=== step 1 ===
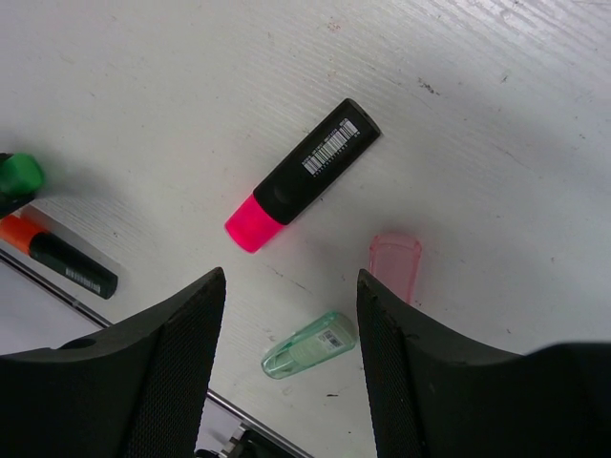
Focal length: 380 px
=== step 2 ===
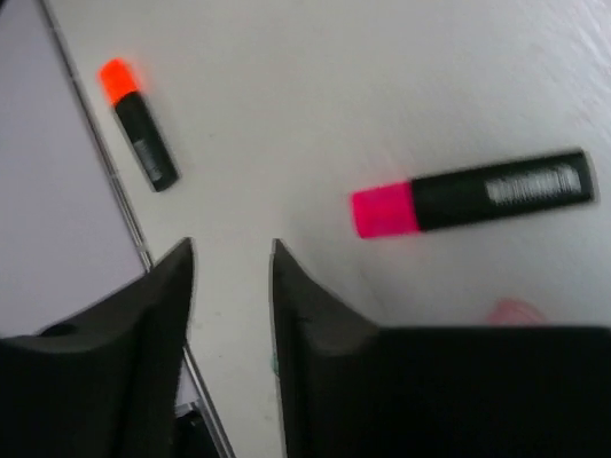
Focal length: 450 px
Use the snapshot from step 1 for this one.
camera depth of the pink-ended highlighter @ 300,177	19.3 cm
